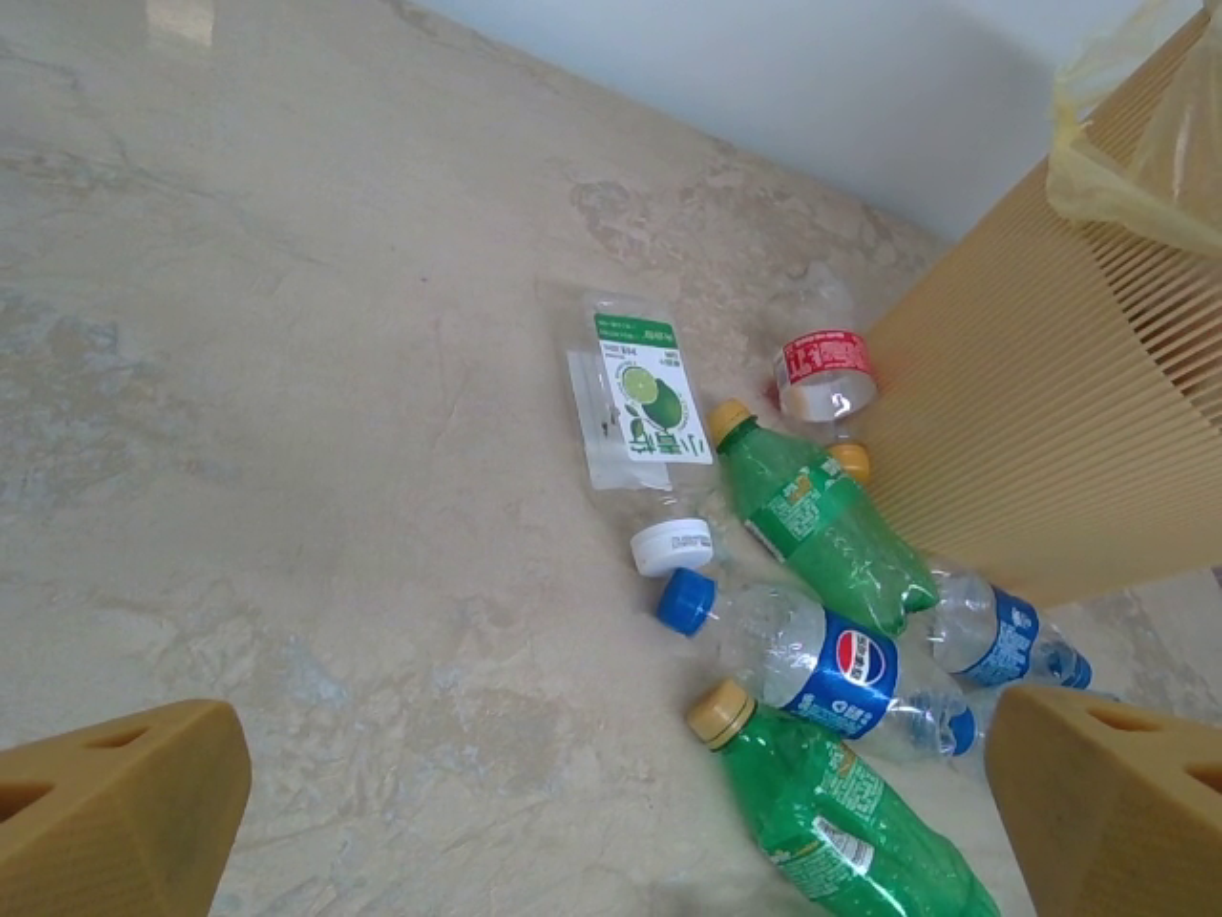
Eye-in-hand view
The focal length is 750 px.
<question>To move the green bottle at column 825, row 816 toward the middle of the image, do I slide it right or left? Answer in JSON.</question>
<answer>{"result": "left"}</answer>
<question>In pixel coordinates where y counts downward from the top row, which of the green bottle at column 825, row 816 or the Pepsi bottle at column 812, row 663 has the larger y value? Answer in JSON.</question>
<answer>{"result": "the green bottle"}</answer>
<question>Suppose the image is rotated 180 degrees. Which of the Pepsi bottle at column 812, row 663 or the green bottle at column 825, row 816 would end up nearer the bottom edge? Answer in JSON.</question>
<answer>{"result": "the Pepsi bottle"}</answer>
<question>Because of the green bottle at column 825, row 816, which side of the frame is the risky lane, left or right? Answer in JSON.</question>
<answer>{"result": "right"}</answer>
